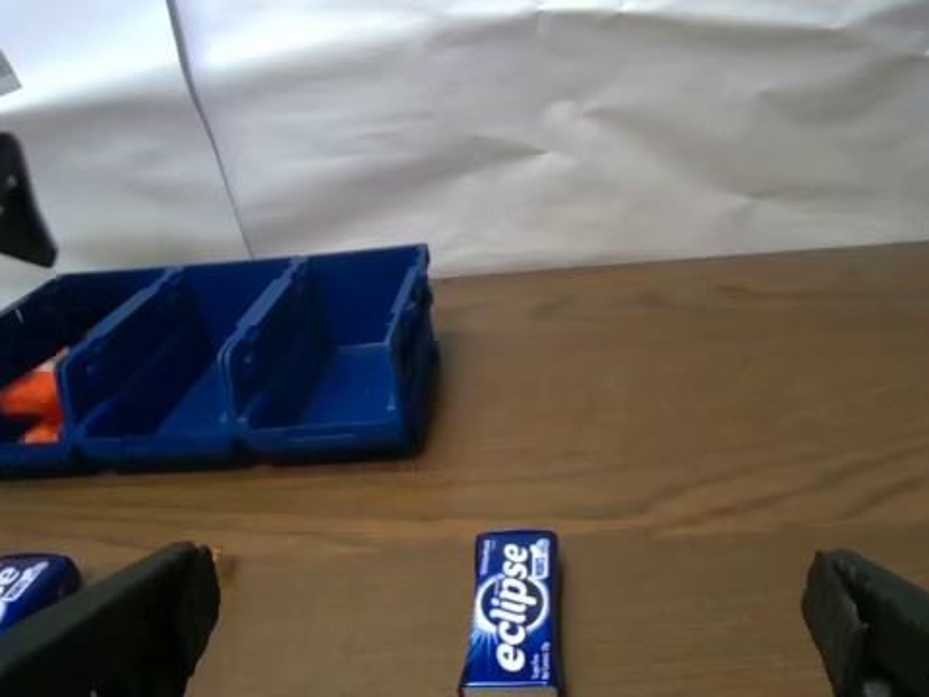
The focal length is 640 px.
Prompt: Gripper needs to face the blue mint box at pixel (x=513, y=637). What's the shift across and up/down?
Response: I'd say 0.3 centimeters left and 14.6 centimeters down.

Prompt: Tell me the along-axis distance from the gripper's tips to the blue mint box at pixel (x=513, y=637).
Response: Roughly 9.6 centimeters ahead of the tips.

